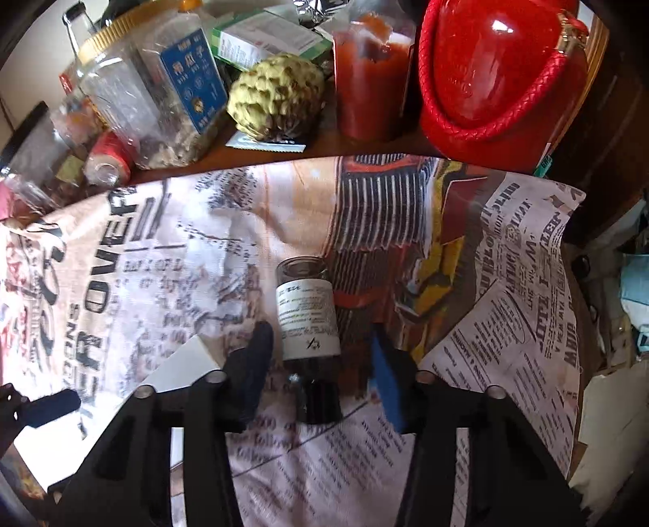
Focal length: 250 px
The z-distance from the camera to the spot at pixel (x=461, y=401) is 6.6 centimeters.
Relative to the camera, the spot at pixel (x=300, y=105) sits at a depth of 15.6 centimeters.
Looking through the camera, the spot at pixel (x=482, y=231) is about 14.2 centimeters away.
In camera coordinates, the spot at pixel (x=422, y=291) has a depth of 13.2 centimeters.
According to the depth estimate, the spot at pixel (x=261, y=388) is 8.8 centimeters from the camera.
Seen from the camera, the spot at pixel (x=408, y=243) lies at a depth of 14.4 centimeters.
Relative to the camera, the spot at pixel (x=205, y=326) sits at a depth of 13.4 centimeters.
